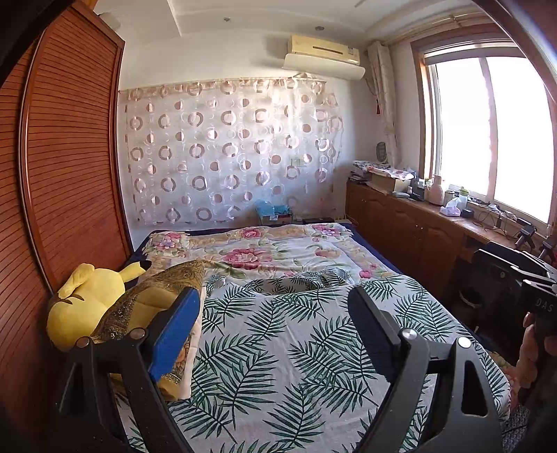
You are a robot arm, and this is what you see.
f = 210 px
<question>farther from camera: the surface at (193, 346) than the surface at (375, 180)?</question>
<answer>nope</answer>
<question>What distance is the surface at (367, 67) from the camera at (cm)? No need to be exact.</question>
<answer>168</answer>
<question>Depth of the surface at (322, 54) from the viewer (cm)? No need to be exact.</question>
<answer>151</answer>
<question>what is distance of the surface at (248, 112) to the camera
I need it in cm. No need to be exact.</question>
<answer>176</answer>
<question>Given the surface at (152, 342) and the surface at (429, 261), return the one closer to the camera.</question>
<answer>surface at (152, 342)</answer>
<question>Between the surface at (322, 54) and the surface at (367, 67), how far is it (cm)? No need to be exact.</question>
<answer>59</answer>
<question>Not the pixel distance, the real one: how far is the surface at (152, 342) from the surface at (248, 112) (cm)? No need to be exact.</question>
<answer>207</answer>
